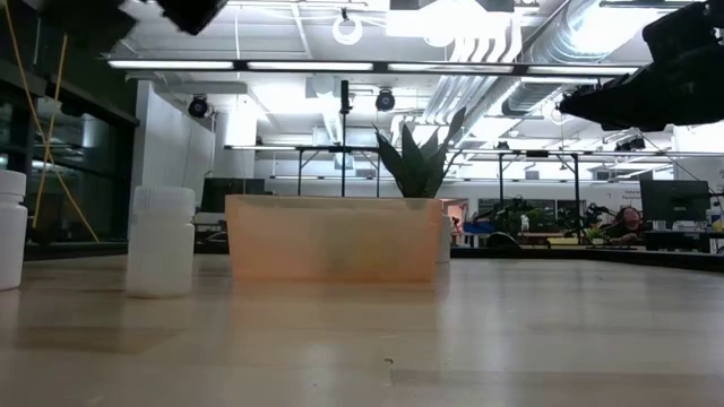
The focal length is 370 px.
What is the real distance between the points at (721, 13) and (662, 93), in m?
0.078
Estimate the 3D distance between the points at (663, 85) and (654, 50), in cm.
7.4
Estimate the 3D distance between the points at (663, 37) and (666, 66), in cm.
3.0
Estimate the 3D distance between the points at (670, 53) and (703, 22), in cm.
4.3
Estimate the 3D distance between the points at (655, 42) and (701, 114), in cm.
13.3
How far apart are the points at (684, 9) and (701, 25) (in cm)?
2.8
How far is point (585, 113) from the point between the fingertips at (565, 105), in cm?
2.3
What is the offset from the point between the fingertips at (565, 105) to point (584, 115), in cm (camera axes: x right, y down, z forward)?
2.3, 1.0, 0.3
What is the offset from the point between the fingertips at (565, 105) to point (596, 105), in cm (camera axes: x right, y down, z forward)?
2.2, 0.5, -2.0
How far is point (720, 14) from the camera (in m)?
0.331
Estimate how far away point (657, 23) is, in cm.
37.2
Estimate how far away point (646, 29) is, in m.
0.393
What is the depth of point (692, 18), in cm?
33.8
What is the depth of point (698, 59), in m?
0.301
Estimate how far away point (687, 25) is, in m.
0.347
